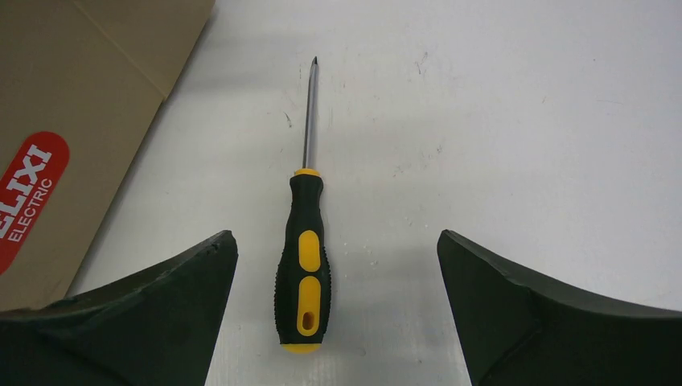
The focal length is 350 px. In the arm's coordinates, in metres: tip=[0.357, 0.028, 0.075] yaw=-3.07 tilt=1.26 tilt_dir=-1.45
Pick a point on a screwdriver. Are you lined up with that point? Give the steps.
Screwdriver: pixel (304, 277)
Going straight down, the gripper lands at: (353, 264)
Gap right in the image ≈ -0.023 m
Gap up in the image ≈ -0.012 m
Image right, in the arm's axes = (cos(yaw), sin(yaw)) = (cos(-3.07), sin(-3.07)) = (-0.997, -0.072)
Image up, in the arm's axes = (-sin(yaw), cos(yaw)) = (0.072, -0.997)
Move = gap right × image right + gap up × image up = -0.023 × (-0.997, -0.072) + (-0.012) × (0.072, -0.997) = (0.022, 0.014) m
Goal = tip + move = (0.357, 0.028) + (0.022, 0.014) = (0.379, 0.042) m
Distance to move = √(0.022² + 0.014²) = 0.026 m
Lined up (within 0.02 m)? 0.026 ≥ 0.02, so no
